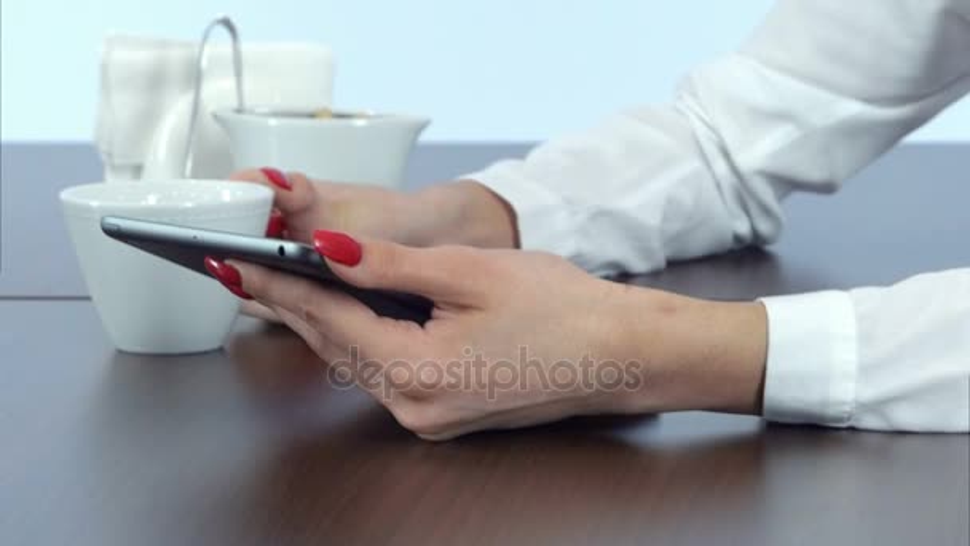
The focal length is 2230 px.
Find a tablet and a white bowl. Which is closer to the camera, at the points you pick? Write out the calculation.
Tablet: pixel (260, 254), depth ≈ 105.9 cm
White bowl: pixel (152, 280), depth ≈ 123.2 cm
Depths: 105.9 < 123.2
Closer: tablet
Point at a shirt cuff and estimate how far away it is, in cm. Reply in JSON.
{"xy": [811, 358], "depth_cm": 111.5}
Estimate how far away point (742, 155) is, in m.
1.590
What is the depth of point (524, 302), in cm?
108.0
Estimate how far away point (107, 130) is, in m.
1.670
